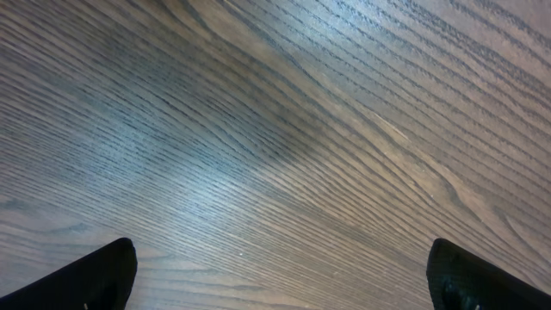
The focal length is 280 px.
what is distance between point x=332, y=77 and point x=47, y=290
Use inches. A rough figure will do. -> 5
what is distance between point x=295, y=197 and point x=57, y=74
Use inches. A rough figure will do. -> 6
what is distance between point x=181, y=58 and point x=492, y=150
Use inches. A rough figure will do. -> 8
Could you check which is nearer to the camera, point x=492, y=150 or point x=47, y=290? -> point x=47, y=290
Is point x=295, y=197 out past 10 inches from the camera? -> no
In terms of distance from the camera, does point x=57, y=74 exceed point x=412, y=129? -> no
